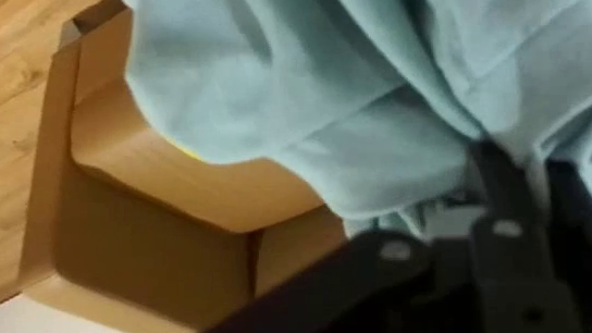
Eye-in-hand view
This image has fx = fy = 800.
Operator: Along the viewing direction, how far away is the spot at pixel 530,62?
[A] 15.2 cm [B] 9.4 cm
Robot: [A] 15.2 cm
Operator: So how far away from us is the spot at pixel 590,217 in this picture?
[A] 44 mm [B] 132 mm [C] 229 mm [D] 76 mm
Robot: [B] 132 mm
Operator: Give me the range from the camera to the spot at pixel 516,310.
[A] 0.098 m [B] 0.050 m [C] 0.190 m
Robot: [A] 0.098 m
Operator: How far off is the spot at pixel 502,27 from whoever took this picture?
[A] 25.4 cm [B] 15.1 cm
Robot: [B] 15.1 cm
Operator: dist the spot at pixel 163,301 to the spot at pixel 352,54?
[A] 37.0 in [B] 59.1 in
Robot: [B] 59.1 in
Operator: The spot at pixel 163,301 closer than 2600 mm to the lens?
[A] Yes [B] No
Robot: [A] Yes
